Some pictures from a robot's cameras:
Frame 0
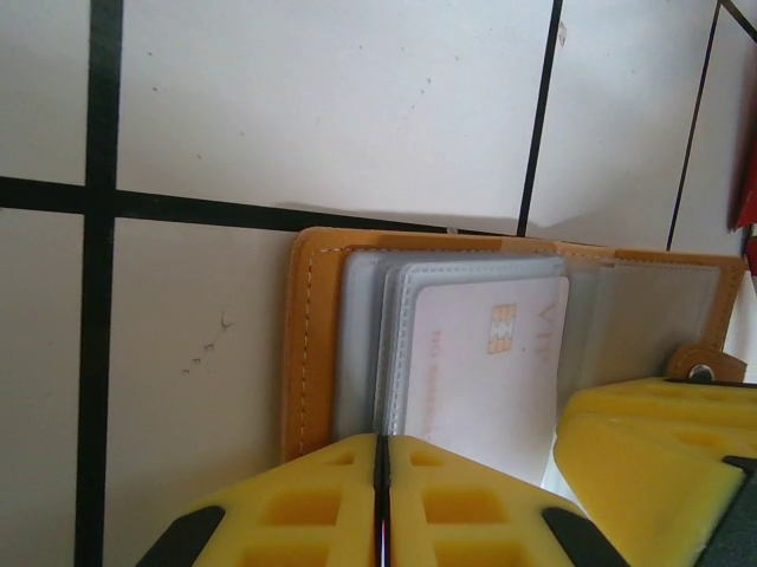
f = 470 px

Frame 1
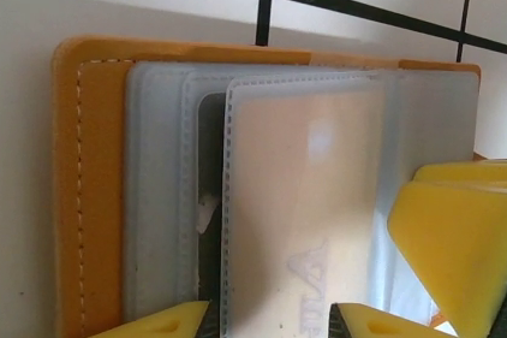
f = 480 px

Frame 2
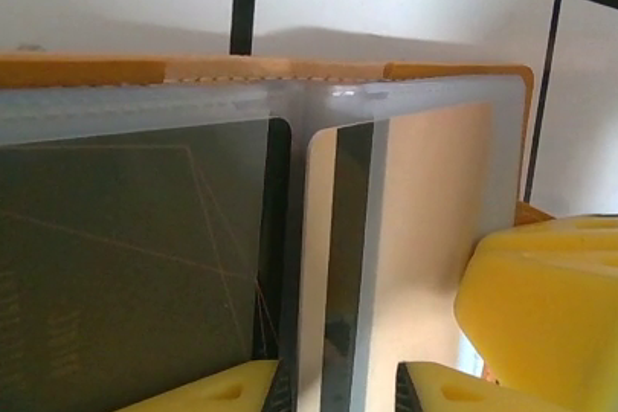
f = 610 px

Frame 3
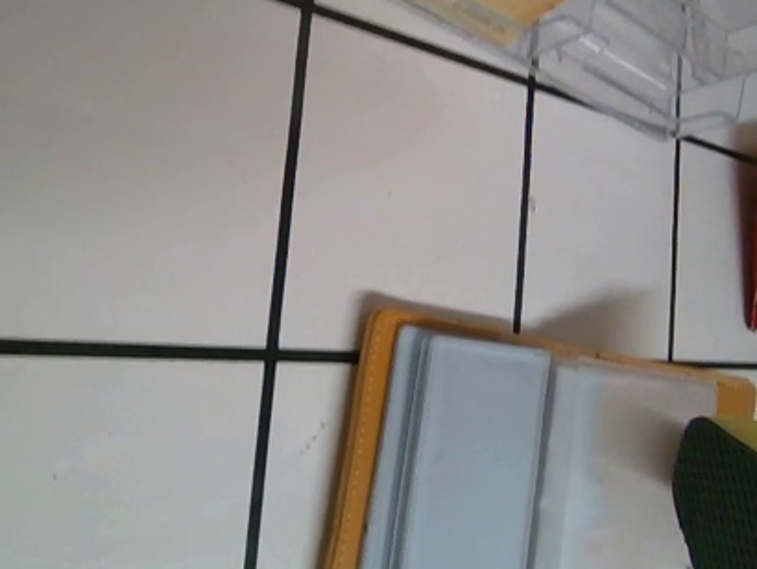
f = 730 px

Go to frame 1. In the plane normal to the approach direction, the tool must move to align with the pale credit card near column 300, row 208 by 0.2 in right and 0.6 in up.
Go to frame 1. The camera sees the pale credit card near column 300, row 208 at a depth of 4.1 in.
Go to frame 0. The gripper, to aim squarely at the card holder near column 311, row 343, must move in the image up.
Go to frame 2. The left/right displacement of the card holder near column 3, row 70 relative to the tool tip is 1.4 in left.
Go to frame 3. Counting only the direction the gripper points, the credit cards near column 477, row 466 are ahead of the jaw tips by 3.7 in.
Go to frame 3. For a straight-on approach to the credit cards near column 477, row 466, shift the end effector 1.9 in right and 4.2 in down.
